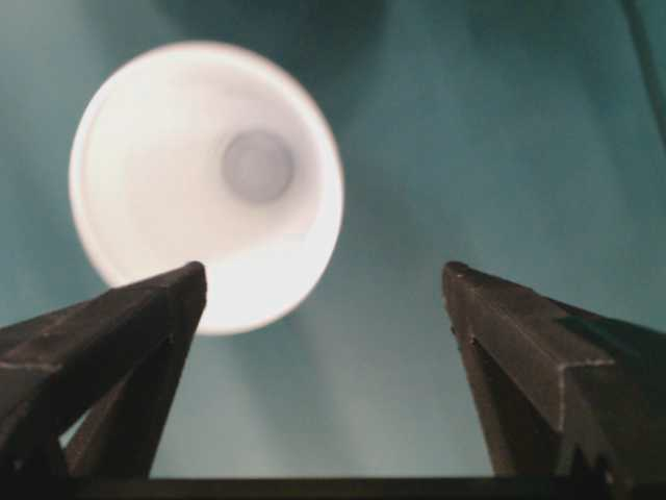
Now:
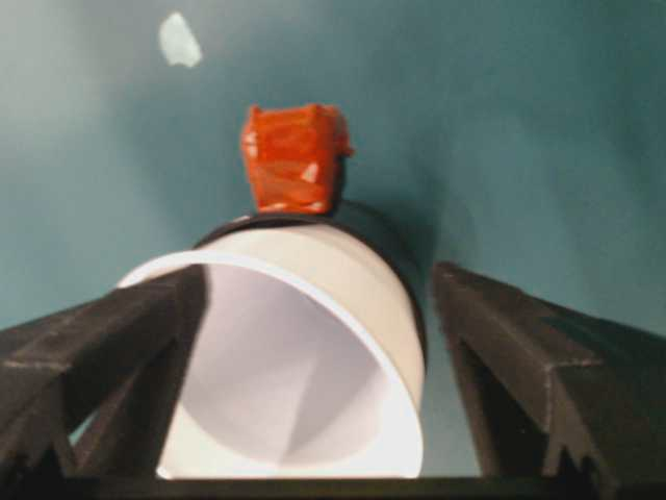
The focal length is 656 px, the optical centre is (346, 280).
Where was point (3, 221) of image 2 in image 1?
out of view
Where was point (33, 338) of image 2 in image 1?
on the gripper
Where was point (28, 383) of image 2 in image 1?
on the gripper
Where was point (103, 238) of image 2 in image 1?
out of view
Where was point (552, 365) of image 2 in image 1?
on the gripper
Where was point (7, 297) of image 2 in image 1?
out of view
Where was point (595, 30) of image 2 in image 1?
out of view
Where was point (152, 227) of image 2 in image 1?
out of view
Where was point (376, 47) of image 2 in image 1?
out of view
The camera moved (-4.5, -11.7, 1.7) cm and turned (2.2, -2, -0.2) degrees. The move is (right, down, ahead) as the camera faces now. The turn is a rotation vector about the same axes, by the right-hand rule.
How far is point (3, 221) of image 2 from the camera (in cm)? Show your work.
In image 1: out of view, so can't triangulate
Depth: about 24.0 cm
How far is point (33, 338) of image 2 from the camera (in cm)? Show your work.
In image 1: it moves with the camera, so can't triangulate
Depth: about 7.5 cm
